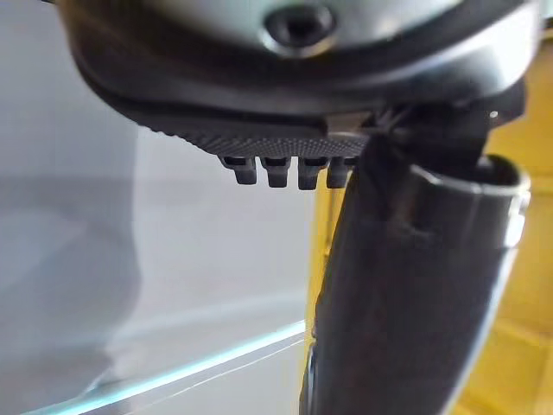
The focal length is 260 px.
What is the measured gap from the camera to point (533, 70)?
0.150m

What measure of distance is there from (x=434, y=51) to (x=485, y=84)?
0.046 feet

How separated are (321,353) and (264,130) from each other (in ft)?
0.183

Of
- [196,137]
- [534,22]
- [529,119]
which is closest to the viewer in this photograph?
[534,22]

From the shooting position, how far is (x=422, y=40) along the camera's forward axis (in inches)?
1.82

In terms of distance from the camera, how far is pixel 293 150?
7.3cm

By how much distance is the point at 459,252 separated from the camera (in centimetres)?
4.9

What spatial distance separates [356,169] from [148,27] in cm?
4.9

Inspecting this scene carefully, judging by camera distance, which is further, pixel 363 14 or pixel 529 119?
pixel 529 119

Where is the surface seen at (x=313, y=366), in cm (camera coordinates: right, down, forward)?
(0.7, 4.0, 7.1)

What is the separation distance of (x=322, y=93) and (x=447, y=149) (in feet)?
0.087

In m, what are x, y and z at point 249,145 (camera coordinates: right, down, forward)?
(-0.011, -0.021, 0.072)

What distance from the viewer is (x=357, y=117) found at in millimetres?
52

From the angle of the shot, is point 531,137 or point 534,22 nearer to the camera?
point 534,22

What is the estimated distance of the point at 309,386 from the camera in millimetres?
78

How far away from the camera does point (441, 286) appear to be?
0.051 metres

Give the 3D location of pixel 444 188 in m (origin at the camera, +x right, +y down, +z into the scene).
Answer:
(0.028, -0.006, 0.046)

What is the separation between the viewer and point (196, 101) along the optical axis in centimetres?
5.3

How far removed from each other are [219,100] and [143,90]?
0.016 m

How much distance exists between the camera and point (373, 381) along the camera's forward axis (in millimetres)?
59

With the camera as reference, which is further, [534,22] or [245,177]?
[245,177]

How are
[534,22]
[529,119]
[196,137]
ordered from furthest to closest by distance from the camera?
[529,119] → [196,137] → [534,22]

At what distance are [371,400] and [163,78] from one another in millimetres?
84
